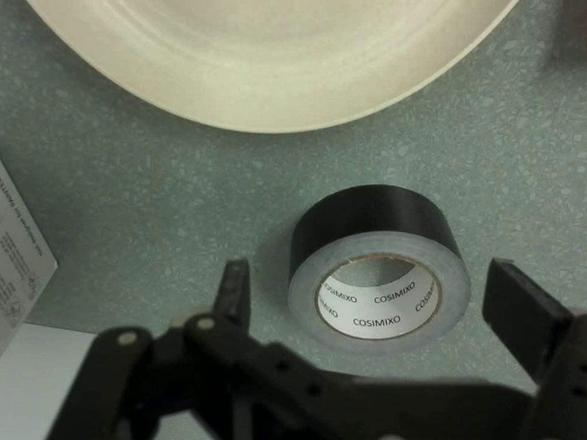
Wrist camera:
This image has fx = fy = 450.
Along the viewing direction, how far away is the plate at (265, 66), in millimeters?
242 millimeters from the camera.
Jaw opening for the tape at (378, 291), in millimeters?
Something like 108 millimeters.
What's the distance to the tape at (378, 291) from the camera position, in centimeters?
Around 35 centimeters.
